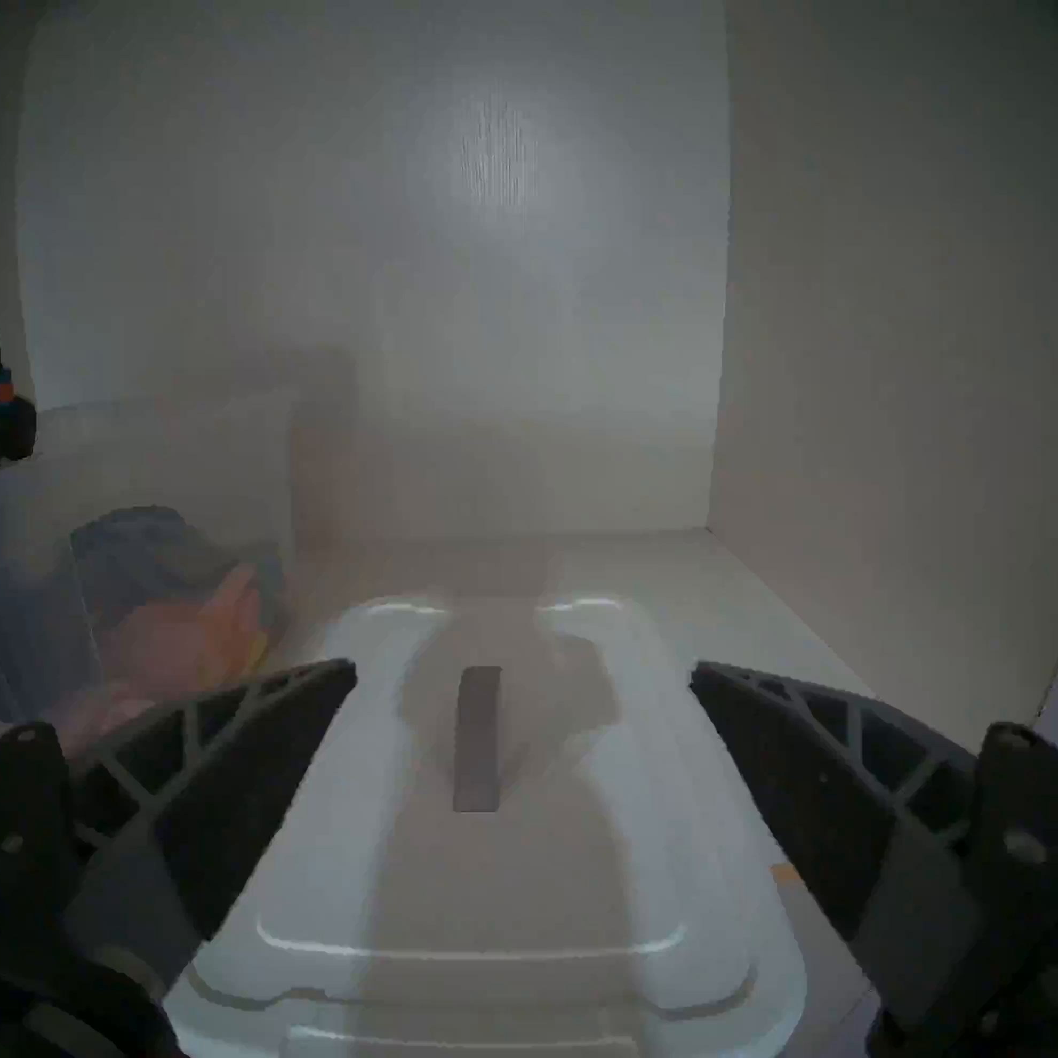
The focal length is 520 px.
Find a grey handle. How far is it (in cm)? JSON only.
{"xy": [480, 740], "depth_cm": 30.2}
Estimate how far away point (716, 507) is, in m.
0.710
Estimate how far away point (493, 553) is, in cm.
67.3
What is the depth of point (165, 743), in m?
0.069
